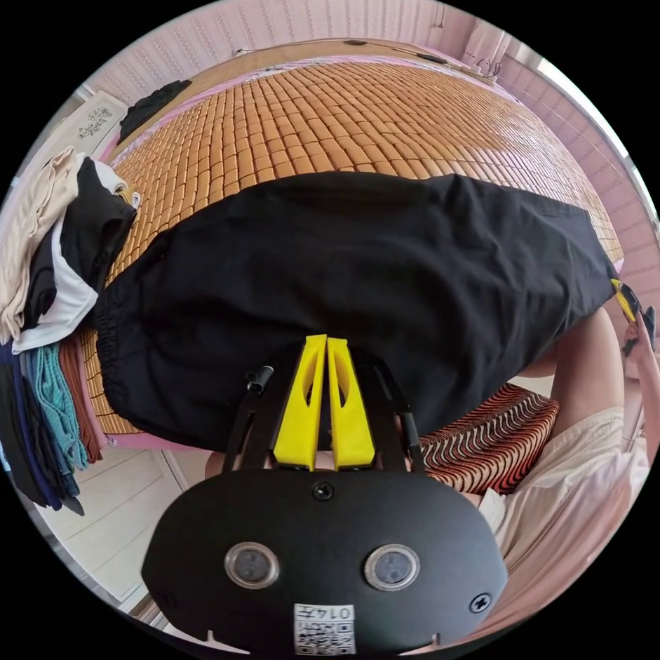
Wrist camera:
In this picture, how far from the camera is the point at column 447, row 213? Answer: 17.8 cm
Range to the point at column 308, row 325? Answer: 17.3 cm
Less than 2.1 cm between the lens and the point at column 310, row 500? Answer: no
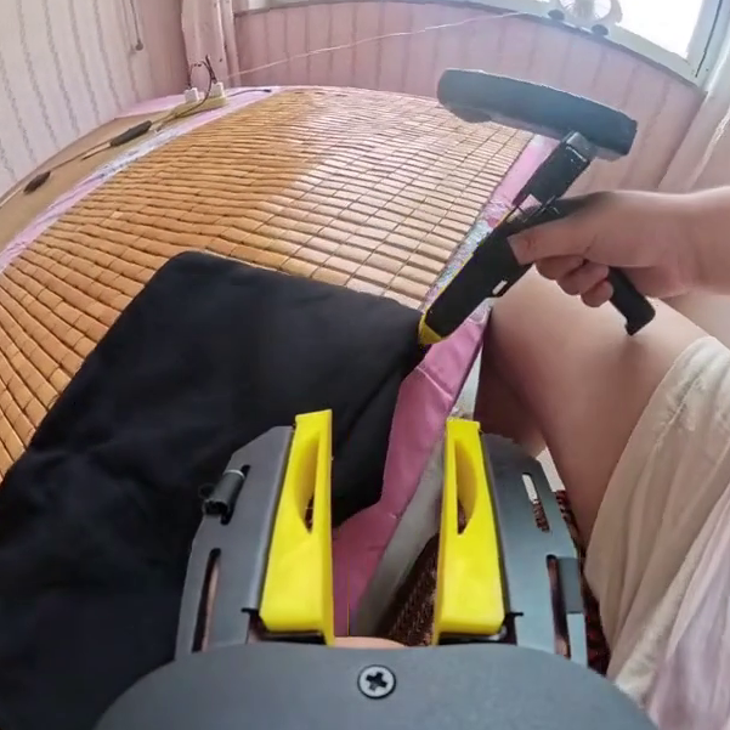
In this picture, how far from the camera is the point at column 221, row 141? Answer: 76.1 cm
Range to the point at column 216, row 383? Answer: 28.8 cm
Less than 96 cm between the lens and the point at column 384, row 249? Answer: yes
